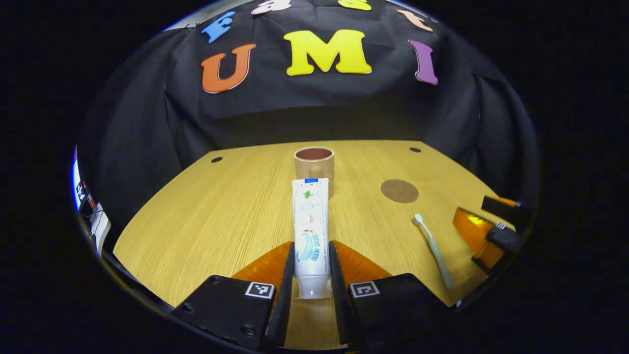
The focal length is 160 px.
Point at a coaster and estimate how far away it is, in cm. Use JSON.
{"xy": [400, 190], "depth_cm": 31.5}
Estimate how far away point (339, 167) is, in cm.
42.1
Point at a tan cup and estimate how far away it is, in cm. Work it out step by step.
Pixel: (314, 164)
Opposite edges: (295, 169), (334, 169)
Span in pixels = 334 - 295 = 39 px
True span ≈ 6.8 cm
Depth = focal length × true span / span in pixels = 160 × 6.8 / 39 = 27.9 cm
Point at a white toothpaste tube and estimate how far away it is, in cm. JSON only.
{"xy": [310, 223], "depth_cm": 13.0}
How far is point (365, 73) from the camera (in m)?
0.45
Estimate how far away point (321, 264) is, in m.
0.11
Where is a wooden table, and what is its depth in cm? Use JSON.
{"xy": [216, 217], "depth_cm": 26.2}
